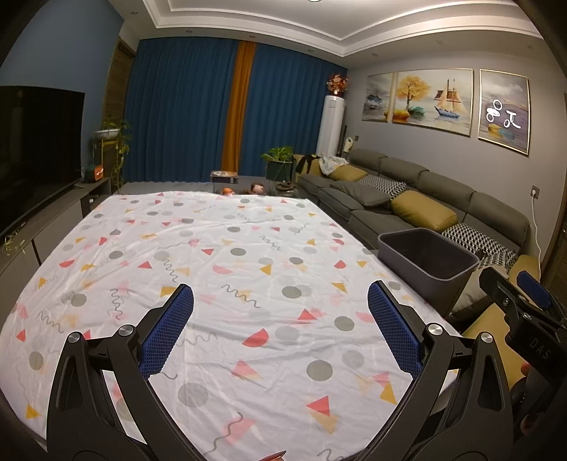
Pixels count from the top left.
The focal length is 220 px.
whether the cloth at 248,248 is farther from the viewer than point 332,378 Yes.
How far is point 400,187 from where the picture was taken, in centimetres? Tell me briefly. From where the picture was taken, point 400,187 is about 194.9 cm away.
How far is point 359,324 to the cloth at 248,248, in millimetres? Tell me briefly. Taking depth into account, point 359,324 and the cloth at 248,248 are 264 mm apart.
